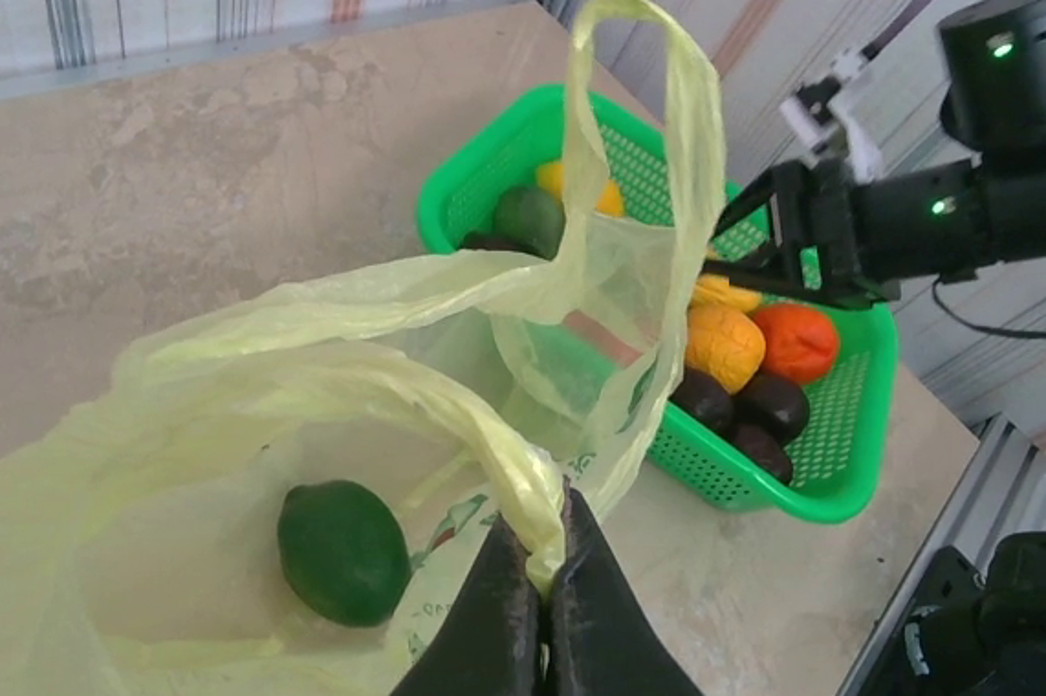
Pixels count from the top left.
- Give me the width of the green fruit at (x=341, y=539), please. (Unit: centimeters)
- Somewhere near 6.7cm.
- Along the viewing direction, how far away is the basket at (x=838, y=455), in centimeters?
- It's roughly 51.9cm from the lens.
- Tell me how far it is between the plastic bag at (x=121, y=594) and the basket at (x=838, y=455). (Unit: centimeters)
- Approximately 46.4cm.
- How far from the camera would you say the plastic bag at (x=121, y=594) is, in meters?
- About 0.366m from the camera.
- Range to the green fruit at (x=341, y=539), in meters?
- Its depth is about 0.378m.
